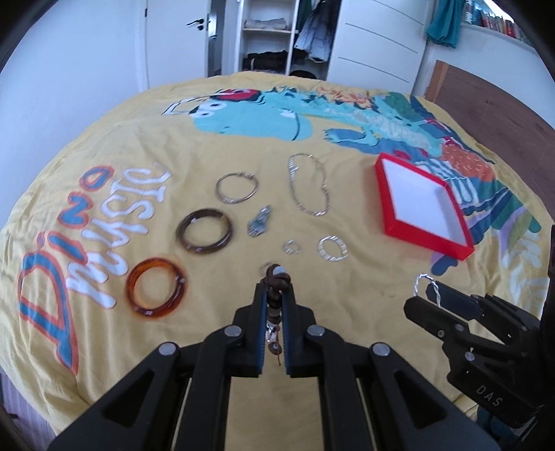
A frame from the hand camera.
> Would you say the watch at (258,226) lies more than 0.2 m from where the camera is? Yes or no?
Yes.
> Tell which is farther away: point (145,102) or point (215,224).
Point (145,102).
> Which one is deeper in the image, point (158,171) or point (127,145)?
Point (127,145).
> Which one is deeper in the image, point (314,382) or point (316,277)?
Point (316,277).
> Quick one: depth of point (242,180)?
0.353 m.
